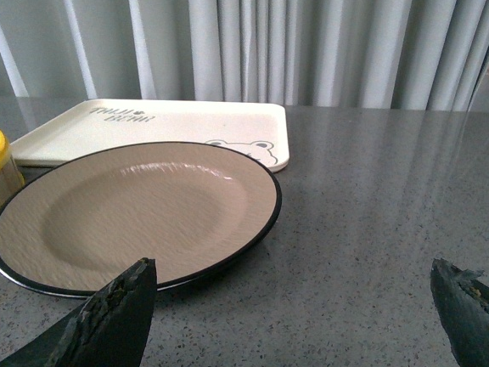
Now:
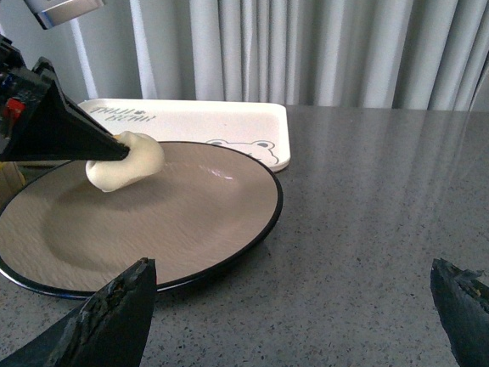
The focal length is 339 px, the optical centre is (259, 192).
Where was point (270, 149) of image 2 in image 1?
[269, 149]
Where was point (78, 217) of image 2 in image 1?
[77, 217]
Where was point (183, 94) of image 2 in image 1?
[182, 95]
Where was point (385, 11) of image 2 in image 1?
[383, 12]
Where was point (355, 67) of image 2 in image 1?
[354, 68]
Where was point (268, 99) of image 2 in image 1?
[267, 100]
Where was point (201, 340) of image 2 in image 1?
[200, 339]
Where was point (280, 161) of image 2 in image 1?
[279, 162]
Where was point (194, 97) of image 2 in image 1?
[193, 97]
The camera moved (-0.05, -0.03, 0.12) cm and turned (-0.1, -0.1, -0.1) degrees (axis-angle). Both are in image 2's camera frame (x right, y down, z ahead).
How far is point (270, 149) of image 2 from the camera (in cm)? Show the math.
In image 1: (269, 149)
Lens distortion: small
Corrected for the turn = (269, 149) rotated by (0.1, 0.1, 0.1) degrees = (270, 148)
Parallax in y = 148 - 149 = -1 px, too small to triangulate
Depth: about 49.7 cm
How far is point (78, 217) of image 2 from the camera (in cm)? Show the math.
In image 1: (77, 217)
Lens distortion: small
Corrected for the turn = (77, 217) rotated by (0.1, 0.1, 0.1) degrees = (78, 216)
Parallax in y = 216 - 217 = -1 px, too small to triangulate
Depth: about 29.2 cm
